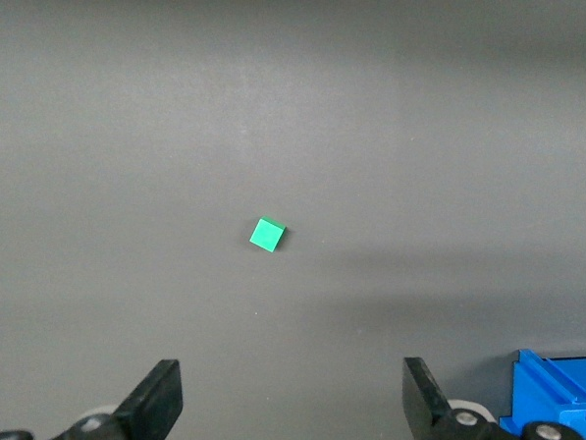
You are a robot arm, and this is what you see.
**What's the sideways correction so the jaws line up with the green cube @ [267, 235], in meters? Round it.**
0.06 meters left

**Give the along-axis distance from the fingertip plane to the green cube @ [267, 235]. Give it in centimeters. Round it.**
38 centimeters

